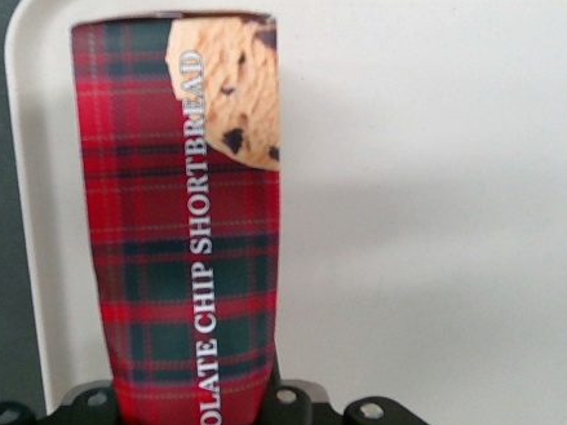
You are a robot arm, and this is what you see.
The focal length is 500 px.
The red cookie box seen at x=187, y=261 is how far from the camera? Estimated at 9.5 cm.
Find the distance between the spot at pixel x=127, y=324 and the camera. I'd estimate 9.7 cm.
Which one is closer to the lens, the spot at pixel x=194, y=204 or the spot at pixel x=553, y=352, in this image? Should be the spot at pixel x=194, y=204.
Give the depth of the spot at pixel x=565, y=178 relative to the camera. 25.5 cm, roughly.
